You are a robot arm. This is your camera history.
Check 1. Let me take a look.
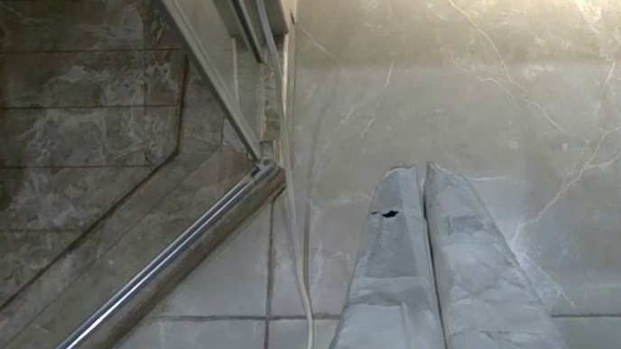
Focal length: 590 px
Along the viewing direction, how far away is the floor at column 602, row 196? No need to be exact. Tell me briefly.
Approximately 68 cm.
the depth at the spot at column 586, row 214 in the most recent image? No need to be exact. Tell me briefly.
Looks like 67 cm.
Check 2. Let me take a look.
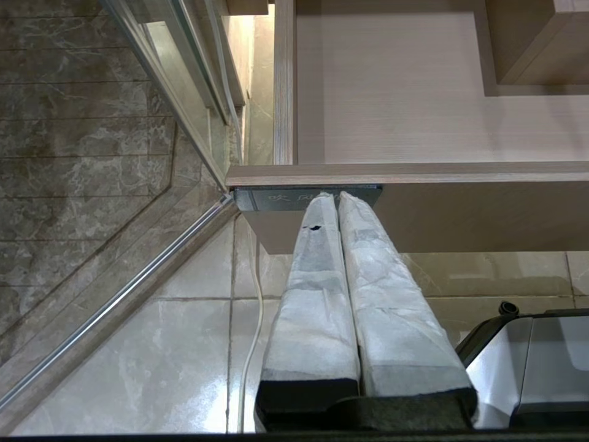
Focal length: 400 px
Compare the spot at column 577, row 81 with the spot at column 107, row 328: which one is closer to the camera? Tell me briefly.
Going with the spot at column 577, row 81.
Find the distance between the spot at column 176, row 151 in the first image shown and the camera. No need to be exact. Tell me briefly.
Approximately 73 cm.
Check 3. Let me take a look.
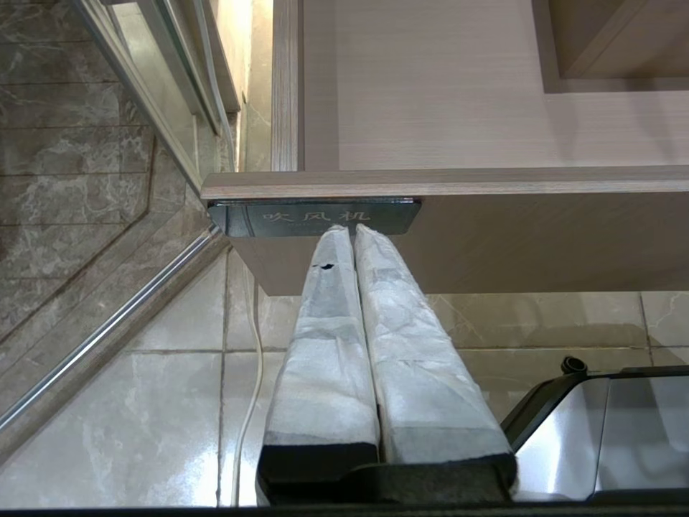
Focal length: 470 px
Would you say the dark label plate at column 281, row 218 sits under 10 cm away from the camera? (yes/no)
No
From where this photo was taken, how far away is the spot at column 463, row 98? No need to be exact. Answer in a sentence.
Its depth is about 45 cm.
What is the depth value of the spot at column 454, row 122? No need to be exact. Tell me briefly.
Depth: 44 cm.
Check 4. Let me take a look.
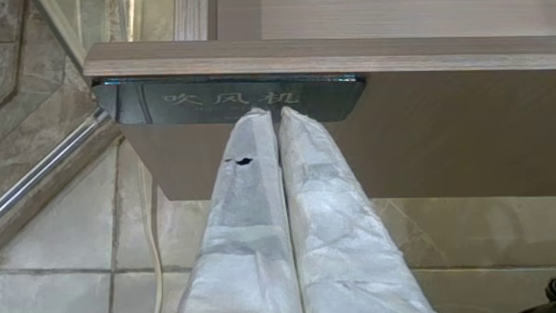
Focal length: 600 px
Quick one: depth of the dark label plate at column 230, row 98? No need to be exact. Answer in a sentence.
I'd say 23 cm.
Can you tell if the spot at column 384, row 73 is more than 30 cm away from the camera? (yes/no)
No
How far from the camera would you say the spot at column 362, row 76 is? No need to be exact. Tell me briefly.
About 22 cm from the camera.
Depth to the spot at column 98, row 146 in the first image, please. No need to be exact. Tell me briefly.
Maybe 73 cm.
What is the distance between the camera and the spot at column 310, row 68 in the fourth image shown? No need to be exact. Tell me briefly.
Maybe 21 cm.
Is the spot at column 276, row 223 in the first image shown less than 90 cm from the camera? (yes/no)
Yes
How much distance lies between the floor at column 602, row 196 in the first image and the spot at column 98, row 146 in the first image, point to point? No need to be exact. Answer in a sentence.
I get 61 cm.
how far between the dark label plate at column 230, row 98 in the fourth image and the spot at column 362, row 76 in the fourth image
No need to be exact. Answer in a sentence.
I'd say 5 cm.
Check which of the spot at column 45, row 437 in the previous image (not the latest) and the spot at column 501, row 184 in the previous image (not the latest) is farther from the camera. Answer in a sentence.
The more distant is the spot at column 45, row 437 in the previous image (not the latest).
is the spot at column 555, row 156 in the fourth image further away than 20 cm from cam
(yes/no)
Yes
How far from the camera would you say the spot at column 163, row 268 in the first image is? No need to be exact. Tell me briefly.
65 cm from the camera.
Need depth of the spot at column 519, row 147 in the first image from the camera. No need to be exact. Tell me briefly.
Maybe 71 cm.
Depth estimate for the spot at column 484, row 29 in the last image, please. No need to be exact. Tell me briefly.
Looks like 44 cm.
